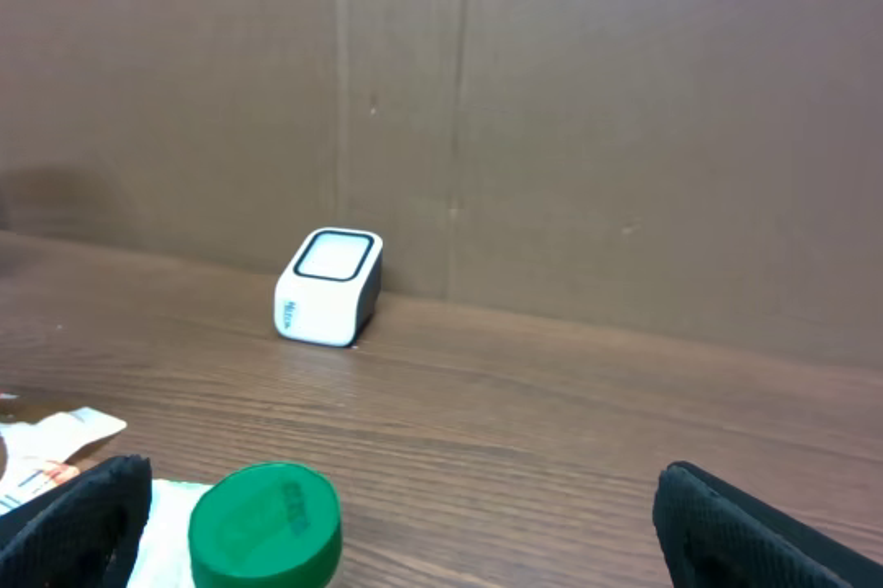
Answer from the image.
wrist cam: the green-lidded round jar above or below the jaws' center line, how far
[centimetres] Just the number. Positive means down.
11.5
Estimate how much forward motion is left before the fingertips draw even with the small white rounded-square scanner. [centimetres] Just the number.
40.7
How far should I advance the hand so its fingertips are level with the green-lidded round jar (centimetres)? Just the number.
8.8
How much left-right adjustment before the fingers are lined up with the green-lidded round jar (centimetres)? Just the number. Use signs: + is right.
-5.9
